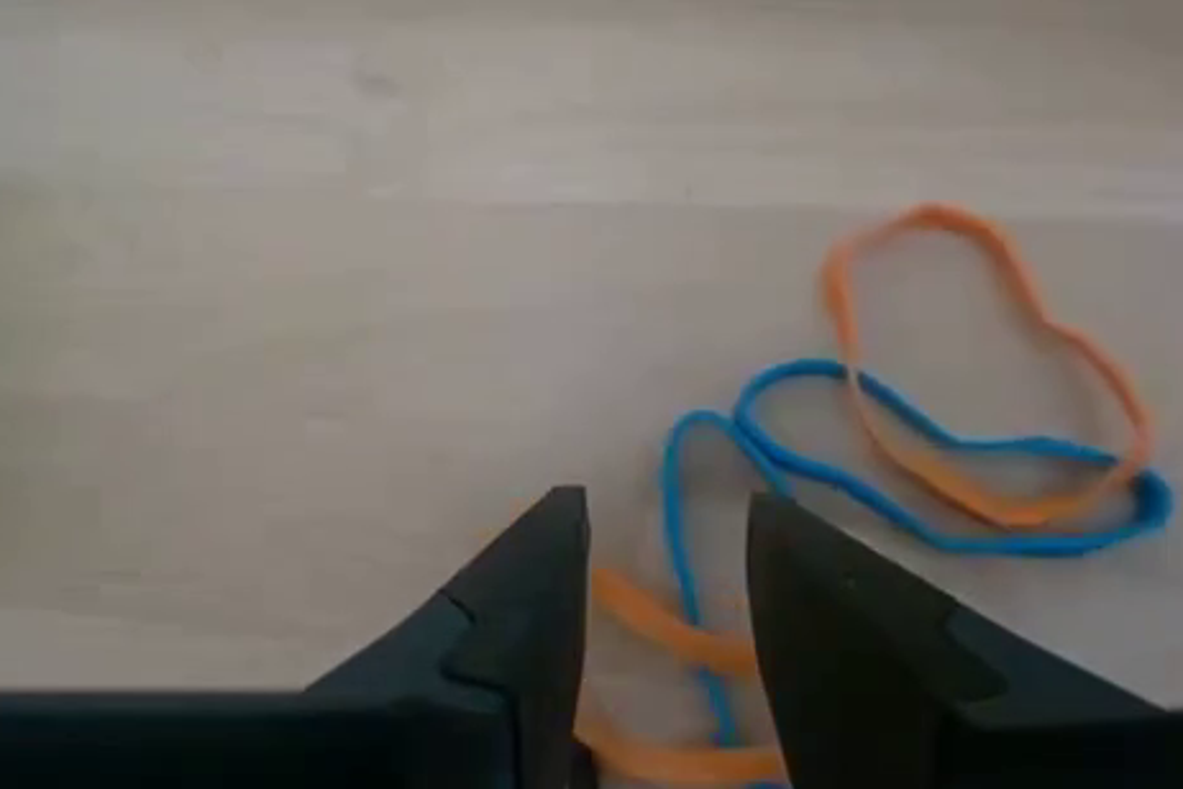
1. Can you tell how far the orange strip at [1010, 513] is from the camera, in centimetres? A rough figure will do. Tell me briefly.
Estimated at 15 cm.
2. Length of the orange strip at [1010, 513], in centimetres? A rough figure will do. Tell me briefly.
It's 7 cm long.
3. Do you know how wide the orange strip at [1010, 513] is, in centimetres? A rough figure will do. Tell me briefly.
Just about 4 cm.
